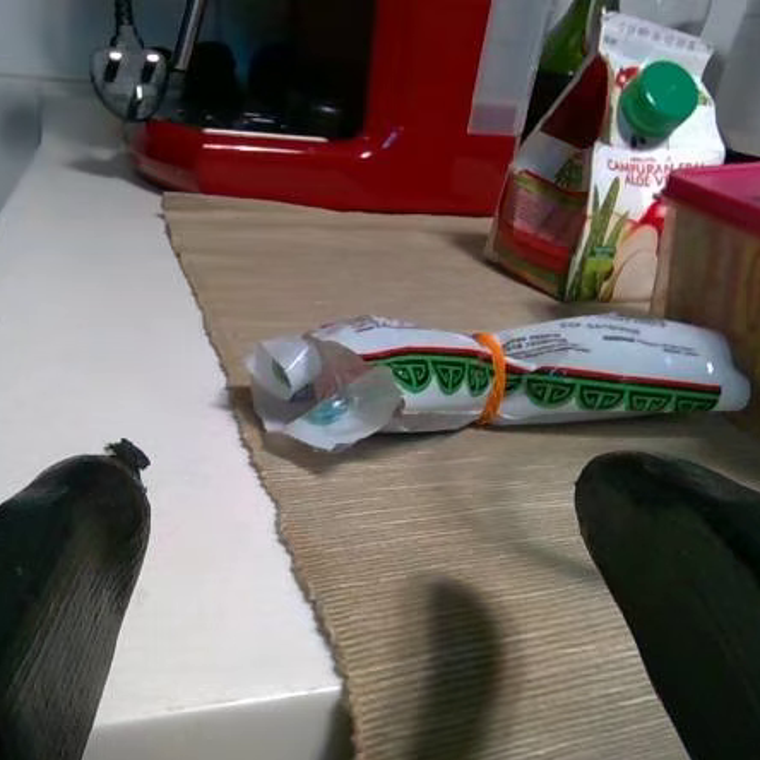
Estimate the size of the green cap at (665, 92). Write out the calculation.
Real size ≈ 3.1 cm
Edge pixels: (632, 126), (686, 72)
Size in the image = √((686 - 632)² + (126 - 72)²) = 76 px
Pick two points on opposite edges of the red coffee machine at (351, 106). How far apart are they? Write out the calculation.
Real size ≈ 26.2 cm
Edge pixels: (108, 106), (524, 106)
Size in the image = 524 - 108 = 416 px
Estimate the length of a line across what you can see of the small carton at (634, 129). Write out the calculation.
Real size ≈ 12.7 cm
Edge pixels: (547, 292), (686, 34)
Size in the image = √((686 - 547)² + (292 - 34)²) = 293 px
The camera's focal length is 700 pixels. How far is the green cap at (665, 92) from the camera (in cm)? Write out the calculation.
Depth = focal length · real size / size in the image = 700 · 3.1 / 76 = 28.6 cm
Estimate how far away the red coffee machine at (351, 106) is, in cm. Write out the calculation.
Depth = focal length · real size / size in the image = 700 · 26.2 / 416 = 44.1 cm
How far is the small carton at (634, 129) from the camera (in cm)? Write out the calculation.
Depth = focal length · real size / size in the image = 700 · 12.7 / 293 = 30.3 cm
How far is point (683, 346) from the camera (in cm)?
19.9
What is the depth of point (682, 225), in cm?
23.3
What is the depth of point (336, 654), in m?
0.12
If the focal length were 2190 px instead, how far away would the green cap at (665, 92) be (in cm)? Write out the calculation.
Depth = focal length · real size / size in the image = 2190 · 3.1 / 76 = 89.3 cm
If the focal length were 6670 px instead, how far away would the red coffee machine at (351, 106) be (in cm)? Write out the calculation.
Depth = focal length · real size / size in the image = 6670 · 26.2 / 416 = 420.1 cm
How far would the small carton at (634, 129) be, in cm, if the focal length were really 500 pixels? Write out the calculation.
Depth = focal length · real size / size in the image = 500 · 12.7 / 293 = 21.7 cm
